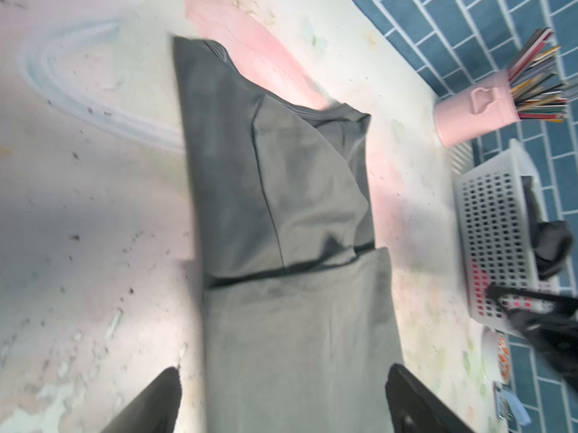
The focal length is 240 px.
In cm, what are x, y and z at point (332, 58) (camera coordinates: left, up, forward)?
(-5.7, 19.2, 33.5)

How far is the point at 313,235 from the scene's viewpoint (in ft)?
0.80

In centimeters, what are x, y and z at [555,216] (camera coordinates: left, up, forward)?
(-63.0, -0.2, 59.3)

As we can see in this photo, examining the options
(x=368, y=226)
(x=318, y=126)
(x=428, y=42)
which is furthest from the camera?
(x=428, y=42)

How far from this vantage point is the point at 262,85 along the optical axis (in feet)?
0.81

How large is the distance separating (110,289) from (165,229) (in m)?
0.05

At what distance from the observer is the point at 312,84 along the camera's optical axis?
29.9 centimetres

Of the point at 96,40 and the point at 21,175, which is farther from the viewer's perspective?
the point at 96,40

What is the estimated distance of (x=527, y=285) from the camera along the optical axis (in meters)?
0.41

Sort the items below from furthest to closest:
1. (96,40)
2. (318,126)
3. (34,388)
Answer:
(318,126)
(96,40)
(34,388)

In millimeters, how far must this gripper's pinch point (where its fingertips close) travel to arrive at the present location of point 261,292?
106

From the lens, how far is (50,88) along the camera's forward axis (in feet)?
0.47

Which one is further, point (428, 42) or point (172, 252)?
point (428, 42)

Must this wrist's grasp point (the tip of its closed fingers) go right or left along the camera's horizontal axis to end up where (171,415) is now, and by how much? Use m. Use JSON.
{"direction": "left", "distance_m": 0.037}

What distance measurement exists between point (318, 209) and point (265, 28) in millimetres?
184

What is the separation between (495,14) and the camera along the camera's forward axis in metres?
0.46

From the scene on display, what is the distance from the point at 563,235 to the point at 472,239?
0.400 feet

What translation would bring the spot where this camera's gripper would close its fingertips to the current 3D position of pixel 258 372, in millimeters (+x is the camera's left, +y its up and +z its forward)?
(21, -57, 92)

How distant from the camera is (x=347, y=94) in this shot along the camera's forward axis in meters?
0.34

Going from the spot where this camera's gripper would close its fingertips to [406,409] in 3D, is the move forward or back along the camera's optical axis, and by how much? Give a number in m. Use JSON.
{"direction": "back", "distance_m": 0.017}

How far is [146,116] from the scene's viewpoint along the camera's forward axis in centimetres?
17.2

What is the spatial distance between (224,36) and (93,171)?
0.16m

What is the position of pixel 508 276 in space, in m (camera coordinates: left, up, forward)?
(-0.390, -0.101, 0.433)

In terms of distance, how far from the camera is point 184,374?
154 millimetres

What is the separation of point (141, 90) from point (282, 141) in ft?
0.40

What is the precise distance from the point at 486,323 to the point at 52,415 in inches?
24.27

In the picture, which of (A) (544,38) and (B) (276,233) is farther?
(A) (544,38)
